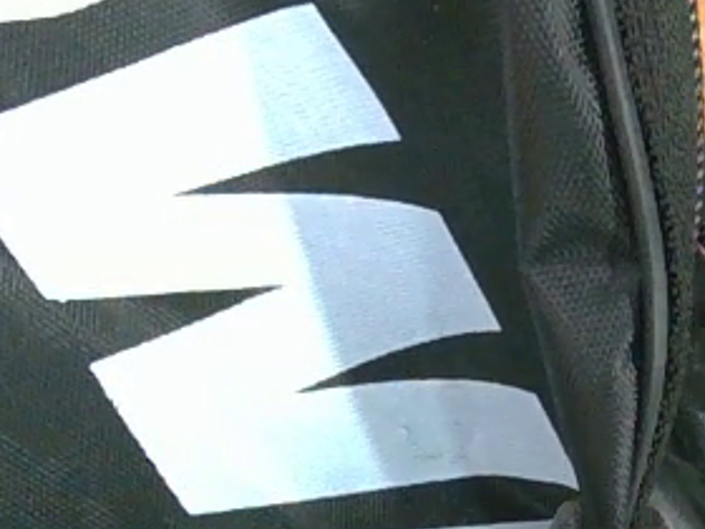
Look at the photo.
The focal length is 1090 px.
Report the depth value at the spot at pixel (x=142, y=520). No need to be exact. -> That's 16 cm.
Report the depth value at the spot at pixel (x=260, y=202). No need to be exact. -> That's 16 cm.
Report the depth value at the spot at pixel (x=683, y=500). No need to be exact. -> That's 18 cm.
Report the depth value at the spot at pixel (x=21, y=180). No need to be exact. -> That's 15 cm.
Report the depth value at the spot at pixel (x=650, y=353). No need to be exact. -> That's 11 cm.
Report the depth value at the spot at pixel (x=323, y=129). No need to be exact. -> That's 16 cm.
